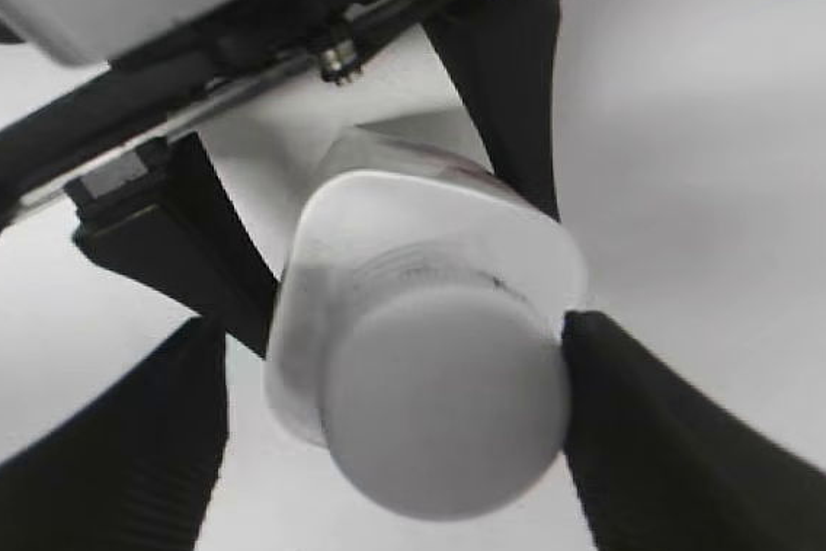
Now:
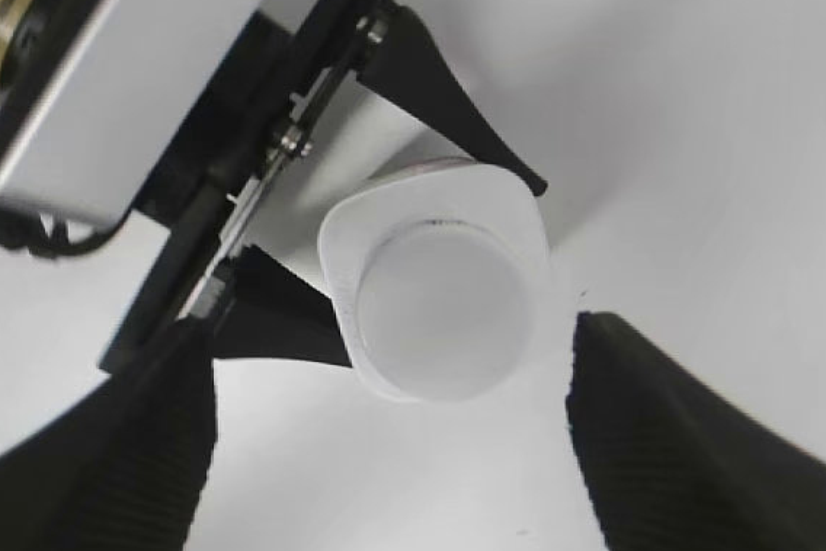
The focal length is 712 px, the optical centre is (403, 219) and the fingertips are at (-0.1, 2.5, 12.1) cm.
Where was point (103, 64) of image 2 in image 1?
out of view
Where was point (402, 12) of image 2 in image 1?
out of view
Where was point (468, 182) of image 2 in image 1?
[526, 232]
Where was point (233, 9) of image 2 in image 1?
out of view
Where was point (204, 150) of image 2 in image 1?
[237, 17]
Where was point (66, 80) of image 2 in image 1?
out of view
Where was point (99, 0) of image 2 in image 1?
out of view
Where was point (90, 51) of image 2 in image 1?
out of view
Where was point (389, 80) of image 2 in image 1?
[477, 48]
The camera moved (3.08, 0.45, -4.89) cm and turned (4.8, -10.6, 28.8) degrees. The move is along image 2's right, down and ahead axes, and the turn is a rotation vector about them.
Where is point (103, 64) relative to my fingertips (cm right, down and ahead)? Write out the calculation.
Match in image 1: out of view, so can't triangulate
Estimated depth ≈ 12.2 cm
Right of the camera = (x − centre x) × depth / focal length = (103 − 403) × 12.2 / 712 = -5.1 cm
Down from the camera = (y − centre y) × depth / focal length = (64 − 219) × 12.2 / 712 = -2.7 cm
From the fingertips = (right, down, depth) − fingertips = (-5.1, -2.7, 12.2) − (-0.1, 2.5, 12.1) = (-5.0, -5.2, 0.1) cm
Between the fingers? no
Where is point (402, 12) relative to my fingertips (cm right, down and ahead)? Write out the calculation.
Match in image 1: out of view, so can't triangulate
Estimated depth ≈ 19.4 cm
Right of the camera = (x − centre x) × depth / focal length = (402 − 403) × 19.4 / 712 = 0.0 cm
Down from the camera = (y − centre y) × depth / focal length = (12 − 219) × 19.4 / 712 = -5.6 cm
From the fingertips = (right, down, depth) − fingertips = (0.0, -5.6, 19.4) − (-0.1, 2.5, 12.1) = (0.1, -8.1, 7.3) cm
Between the fingers? no
